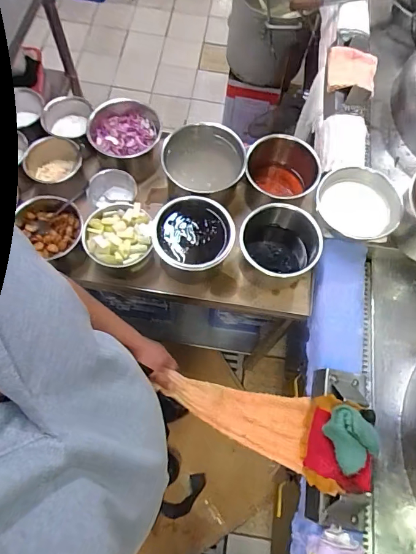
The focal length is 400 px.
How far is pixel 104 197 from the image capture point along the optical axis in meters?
0.886

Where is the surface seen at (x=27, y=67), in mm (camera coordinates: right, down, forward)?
(-616, -717, 1362)

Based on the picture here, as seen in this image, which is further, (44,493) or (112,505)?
(112,505)

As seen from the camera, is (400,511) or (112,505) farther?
(400,511)

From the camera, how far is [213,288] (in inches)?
32.95

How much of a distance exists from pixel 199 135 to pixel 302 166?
24.2 centimetres

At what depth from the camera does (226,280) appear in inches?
33.06

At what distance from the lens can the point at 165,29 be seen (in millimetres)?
2210

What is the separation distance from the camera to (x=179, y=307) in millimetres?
1266

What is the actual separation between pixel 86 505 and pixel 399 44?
4.421 feet

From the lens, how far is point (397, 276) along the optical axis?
90.8cm

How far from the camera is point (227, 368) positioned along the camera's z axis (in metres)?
1.514

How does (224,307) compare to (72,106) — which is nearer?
(224,307)

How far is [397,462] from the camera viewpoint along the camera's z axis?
762mm

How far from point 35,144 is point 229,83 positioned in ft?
3.353

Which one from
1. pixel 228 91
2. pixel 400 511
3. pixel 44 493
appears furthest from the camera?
pixel 228 91

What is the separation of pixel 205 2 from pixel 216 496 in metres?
2.508

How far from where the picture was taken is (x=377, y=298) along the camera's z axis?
0.891m

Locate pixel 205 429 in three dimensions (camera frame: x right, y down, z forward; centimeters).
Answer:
(-1.0, 54.1, 140.8)

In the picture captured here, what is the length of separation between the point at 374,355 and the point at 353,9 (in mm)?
954

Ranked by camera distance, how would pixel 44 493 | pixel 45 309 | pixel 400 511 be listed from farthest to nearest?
pixel 400 511
pixel 45 309
pixel 44 493

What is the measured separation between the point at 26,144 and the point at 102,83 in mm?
1517

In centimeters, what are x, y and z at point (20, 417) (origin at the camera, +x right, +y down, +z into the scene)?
(-12.0, 9.0, 25.5)
